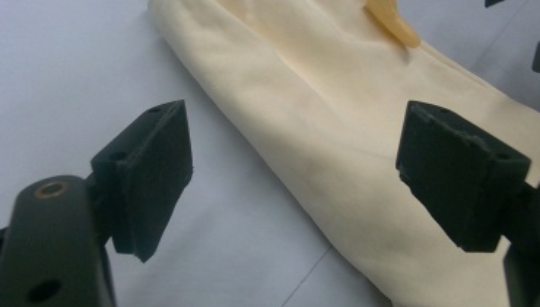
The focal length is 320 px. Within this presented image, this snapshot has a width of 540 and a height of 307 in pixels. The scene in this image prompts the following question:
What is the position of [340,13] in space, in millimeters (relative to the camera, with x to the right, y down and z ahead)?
(46, -91, 205)

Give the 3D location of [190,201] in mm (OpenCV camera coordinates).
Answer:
(-39, 23, 155)

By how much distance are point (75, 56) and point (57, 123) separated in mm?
44

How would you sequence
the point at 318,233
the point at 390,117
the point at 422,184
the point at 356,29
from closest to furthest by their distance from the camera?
the point at 422,184, the point at 318,233, the point at 390,117, the point at 356,29

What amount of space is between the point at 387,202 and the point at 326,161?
0.03 m

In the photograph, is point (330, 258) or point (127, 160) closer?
point (127, 160)

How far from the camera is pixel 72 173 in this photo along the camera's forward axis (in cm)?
14.8

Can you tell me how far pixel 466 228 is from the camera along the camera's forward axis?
0.08 m

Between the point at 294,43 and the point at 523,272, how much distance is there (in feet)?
0.54

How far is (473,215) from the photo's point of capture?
0.249 feet

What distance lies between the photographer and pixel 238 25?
0.547 feet

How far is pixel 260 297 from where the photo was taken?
0.14m

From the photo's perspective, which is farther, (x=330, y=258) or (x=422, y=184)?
(x=330, y=258)

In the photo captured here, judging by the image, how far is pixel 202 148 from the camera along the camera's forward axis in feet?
0.56

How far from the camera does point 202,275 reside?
141mm

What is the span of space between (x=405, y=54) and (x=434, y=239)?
0.13 m

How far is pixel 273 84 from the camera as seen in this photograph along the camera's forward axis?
157mm

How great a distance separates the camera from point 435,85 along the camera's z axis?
203 millimetres

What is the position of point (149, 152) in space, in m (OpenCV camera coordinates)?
(-0.031, 0.000, 0.081)

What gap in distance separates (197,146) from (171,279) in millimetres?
66

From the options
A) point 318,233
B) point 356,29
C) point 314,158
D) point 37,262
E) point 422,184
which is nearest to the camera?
point 37,262

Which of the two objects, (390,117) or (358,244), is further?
(390,117)

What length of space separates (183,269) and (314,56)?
14.0 centimetres
